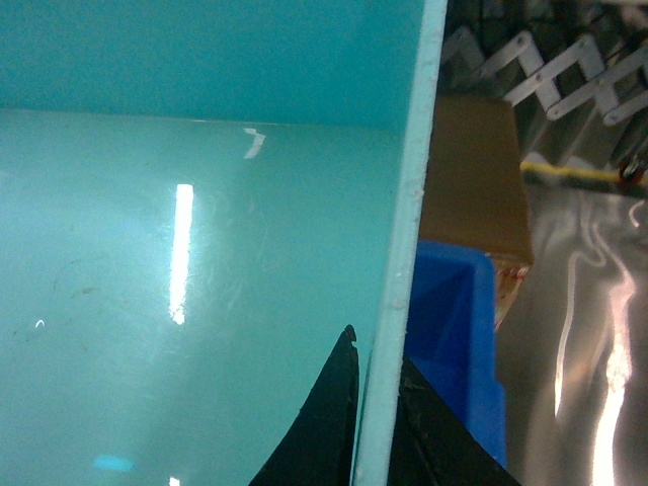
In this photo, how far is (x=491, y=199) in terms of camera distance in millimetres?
649

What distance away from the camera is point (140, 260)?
6.90 inches

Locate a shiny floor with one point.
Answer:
[577,335]

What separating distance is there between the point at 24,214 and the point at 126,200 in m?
0.051

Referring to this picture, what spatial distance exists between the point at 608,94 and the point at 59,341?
1036 millimetres

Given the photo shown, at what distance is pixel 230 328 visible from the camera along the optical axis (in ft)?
0.519

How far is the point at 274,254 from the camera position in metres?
0.166

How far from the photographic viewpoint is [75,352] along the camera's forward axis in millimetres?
166

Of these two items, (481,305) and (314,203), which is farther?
(481,305)

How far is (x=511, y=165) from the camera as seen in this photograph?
715 mm

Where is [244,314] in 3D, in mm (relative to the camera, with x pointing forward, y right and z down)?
(159, -34, 25)

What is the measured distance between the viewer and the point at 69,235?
18.4 cm

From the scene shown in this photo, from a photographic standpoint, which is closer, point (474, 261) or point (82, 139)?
point (82, 139)

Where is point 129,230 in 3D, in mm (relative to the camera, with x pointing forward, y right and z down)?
(180, -90, -10)

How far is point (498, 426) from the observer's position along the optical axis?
0.790ft

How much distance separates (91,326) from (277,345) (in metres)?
0.081

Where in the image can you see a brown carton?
[475,182]

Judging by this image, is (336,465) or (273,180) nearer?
(336,465)

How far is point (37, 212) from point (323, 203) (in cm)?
13.6
